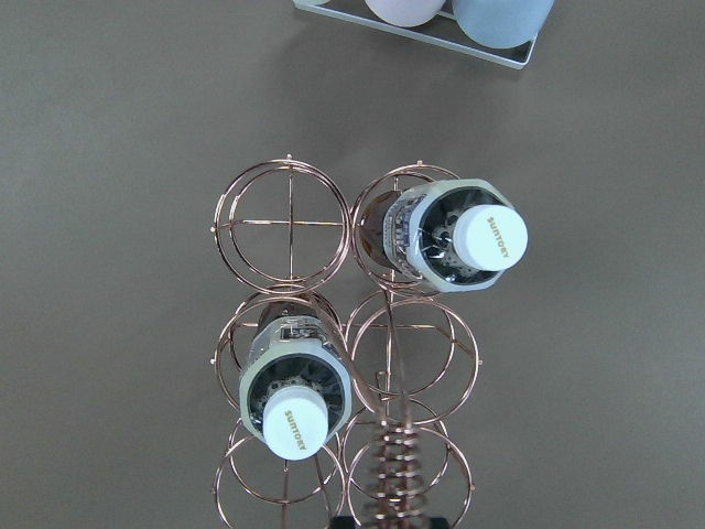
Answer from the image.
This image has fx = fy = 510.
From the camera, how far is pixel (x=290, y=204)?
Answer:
512 millimeters
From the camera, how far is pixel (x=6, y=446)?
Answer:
550 millimeters
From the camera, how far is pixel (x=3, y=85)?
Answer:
519 millimeters
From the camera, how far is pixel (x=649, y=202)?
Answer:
494 millimeters
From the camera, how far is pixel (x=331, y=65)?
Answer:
501 millimeters
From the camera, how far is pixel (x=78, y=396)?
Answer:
541 millimeters
